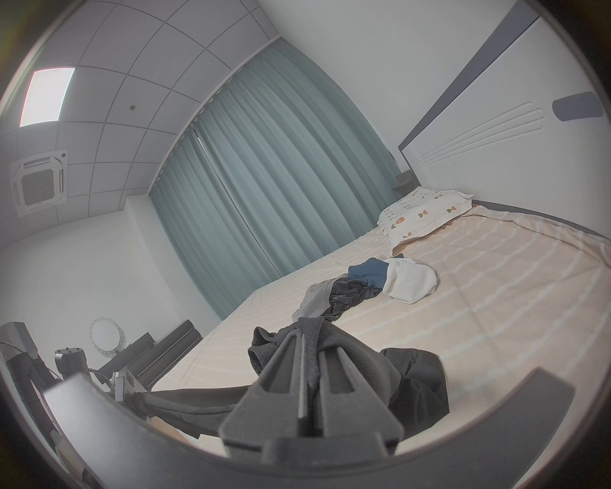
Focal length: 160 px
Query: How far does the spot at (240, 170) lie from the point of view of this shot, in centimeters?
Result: 174.1 centimeters.
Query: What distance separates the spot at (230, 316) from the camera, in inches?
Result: 54.5 inches.
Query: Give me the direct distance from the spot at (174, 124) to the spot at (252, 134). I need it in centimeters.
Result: 127.9 centimeters.
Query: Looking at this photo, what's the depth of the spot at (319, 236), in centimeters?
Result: 172.6 centimeters.
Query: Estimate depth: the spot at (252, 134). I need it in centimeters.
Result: 159.1 centimeters.
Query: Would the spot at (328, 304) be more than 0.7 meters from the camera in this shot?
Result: No.
